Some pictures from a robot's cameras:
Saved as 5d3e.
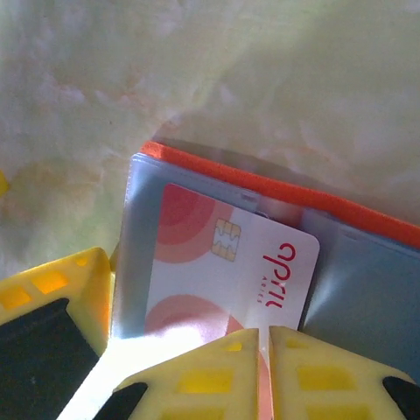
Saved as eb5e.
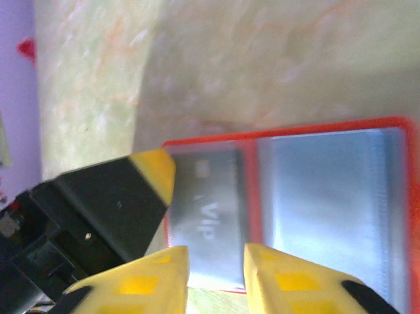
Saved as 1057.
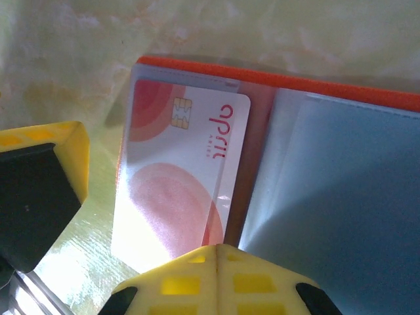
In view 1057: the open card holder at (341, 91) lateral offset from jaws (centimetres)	right: 3.8
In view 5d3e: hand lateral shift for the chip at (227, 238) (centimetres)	left: 1.1
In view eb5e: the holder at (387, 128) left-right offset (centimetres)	right: 7.8
